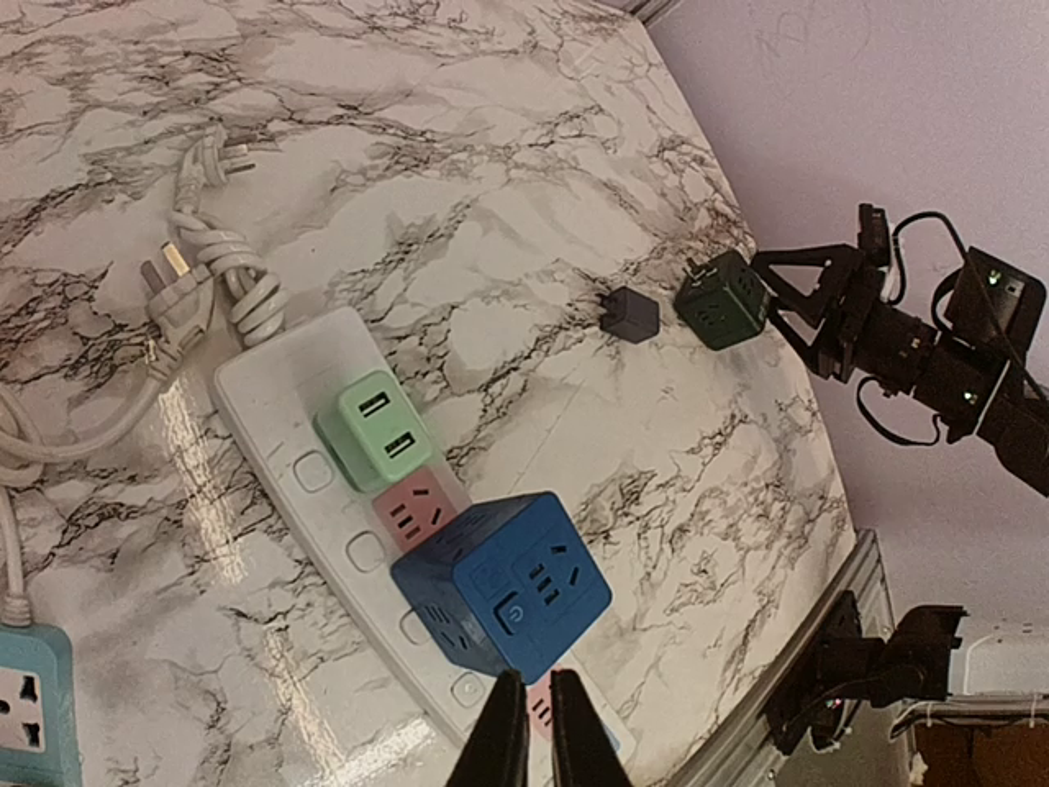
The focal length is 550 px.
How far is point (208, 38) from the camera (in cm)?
25.9
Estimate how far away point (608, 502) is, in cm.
35.6
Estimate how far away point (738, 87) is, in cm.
55.7
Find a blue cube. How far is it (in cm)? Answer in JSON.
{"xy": [508, 586], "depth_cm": 19.9}
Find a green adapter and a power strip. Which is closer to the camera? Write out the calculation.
Green adapter: pixel (372, 430), depth: about 19.9 cm
Power strip: pixel (271, 389), depth: about 22.1 cm
Depths: 19.9 < 22.1
Answer: green adapter
